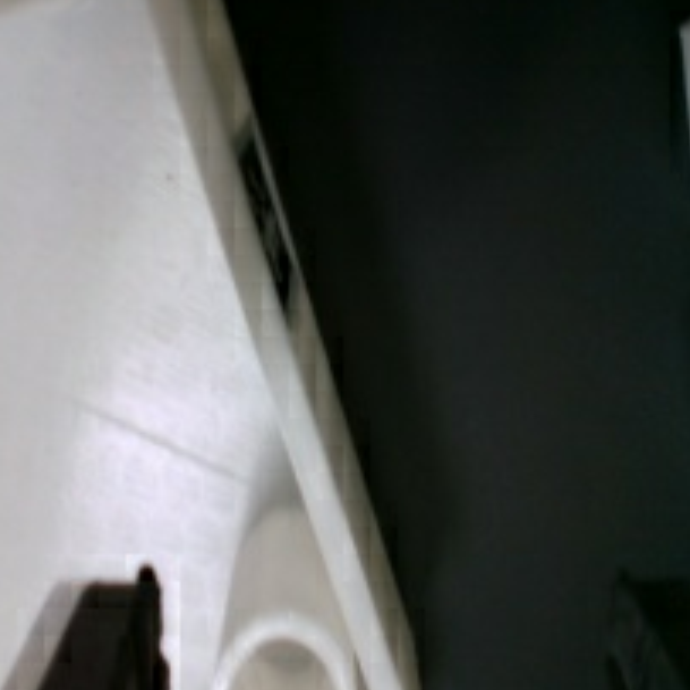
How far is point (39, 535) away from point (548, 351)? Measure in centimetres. 13.7 centimetres
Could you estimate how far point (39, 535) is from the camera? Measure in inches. 5.7 inches
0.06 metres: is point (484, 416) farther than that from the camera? Yep
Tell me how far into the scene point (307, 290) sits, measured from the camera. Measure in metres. 0.133 metres
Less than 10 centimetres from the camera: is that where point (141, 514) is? Nope
